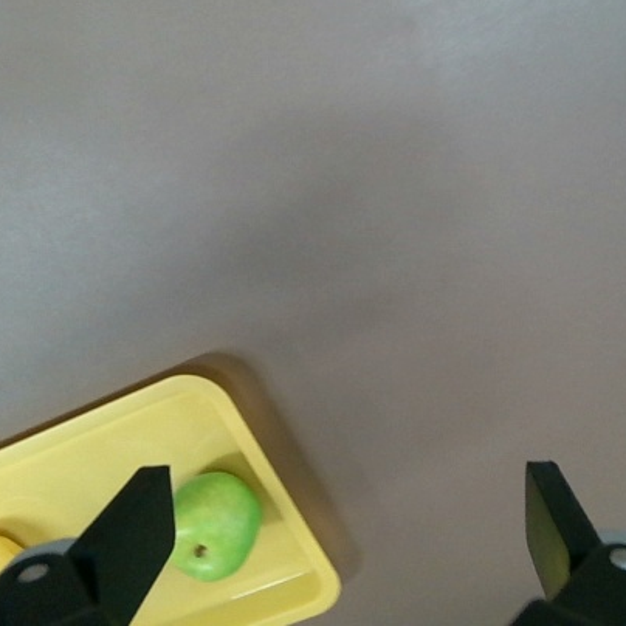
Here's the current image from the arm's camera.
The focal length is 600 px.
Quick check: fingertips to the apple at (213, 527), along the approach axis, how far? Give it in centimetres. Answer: 28.6 cm ahead.
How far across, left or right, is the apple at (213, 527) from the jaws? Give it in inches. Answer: 4.9 in left, approximately.
